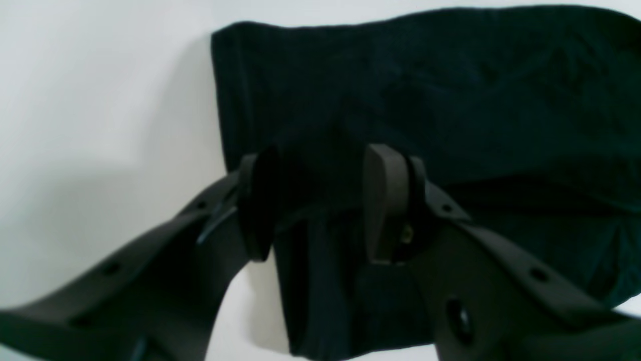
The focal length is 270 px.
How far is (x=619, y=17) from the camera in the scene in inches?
7.40

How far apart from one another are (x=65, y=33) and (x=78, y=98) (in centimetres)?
3.8

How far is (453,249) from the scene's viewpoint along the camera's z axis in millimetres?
77

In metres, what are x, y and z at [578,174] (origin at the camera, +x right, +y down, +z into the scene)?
(0.157, -0.005, 0.167)

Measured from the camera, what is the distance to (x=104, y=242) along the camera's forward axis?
15.6cm

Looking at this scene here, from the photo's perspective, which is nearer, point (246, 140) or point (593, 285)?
point (246, 140)

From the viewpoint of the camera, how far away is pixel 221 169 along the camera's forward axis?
162 mm

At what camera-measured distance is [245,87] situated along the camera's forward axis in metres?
0.132

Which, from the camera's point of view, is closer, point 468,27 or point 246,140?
point 246,140

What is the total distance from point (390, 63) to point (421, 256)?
4.35 inches

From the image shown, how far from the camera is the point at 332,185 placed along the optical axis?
0.133m

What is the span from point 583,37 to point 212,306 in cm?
27.5

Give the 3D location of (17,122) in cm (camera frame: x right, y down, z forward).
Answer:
(-17.7, -3.5, 15.2)

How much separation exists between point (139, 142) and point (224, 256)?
11.6cm

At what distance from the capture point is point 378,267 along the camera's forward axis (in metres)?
0.168

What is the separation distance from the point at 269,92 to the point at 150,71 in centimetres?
8.2

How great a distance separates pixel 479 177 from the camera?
0.149m

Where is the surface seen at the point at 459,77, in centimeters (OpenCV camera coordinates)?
(8.1, -6.4, 16.3)

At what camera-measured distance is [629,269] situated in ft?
0.607

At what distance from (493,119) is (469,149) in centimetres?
3.1
